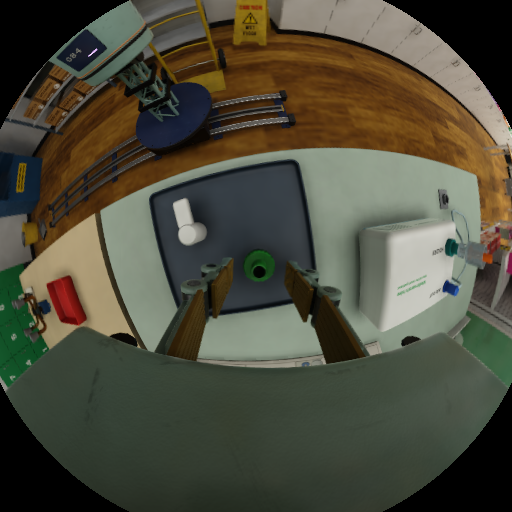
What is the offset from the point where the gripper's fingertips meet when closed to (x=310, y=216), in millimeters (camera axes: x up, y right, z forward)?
(85, 79, 51)

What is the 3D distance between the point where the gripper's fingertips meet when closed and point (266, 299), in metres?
0.089

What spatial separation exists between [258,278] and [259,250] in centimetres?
4.2

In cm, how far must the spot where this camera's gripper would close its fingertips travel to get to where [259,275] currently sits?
3.3

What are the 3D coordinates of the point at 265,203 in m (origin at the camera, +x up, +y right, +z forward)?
(0.076, 0.014, 0.242)

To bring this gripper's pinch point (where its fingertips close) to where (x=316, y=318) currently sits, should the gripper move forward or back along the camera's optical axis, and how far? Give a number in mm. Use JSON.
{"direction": "back", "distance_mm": 72}

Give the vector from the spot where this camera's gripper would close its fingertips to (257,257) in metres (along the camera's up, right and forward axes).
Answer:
(0.023, -0.002, 0.042)

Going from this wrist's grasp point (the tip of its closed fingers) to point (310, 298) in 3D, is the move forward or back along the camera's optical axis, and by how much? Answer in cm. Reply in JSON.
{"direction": "back", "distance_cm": 6.7}

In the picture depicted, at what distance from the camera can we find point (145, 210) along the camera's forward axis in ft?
0.808

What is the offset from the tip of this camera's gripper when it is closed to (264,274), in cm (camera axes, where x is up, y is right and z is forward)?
(0.1, 0.7, 2.5)

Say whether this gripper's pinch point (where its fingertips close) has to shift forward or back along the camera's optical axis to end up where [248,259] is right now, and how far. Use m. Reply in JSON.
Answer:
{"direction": "forward", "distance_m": 0.042}

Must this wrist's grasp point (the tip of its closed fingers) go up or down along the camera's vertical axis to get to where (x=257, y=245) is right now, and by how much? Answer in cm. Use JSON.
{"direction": "up", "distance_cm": 4.1}

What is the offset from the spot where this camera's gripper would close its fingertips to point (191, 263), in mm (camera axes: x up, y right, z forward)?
(13, -107, 63)

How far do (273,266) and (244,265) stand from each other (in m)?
0.041

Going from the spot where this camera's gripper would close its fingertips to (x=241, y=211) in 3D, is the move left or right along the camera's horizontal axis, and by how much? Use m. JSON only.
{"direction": "left", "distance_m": 0.026}

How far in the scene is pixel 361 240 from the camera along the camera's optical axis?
0.238 metres

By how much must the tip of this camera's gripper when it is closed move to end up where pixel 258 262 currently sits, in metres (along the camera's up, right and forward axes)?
(0.017, -0.001, 0.025)

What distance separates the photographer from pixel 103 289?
0.280 meters

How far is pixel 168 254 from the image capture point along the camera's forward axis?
258 mm

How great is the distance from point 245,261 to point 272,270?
41mm
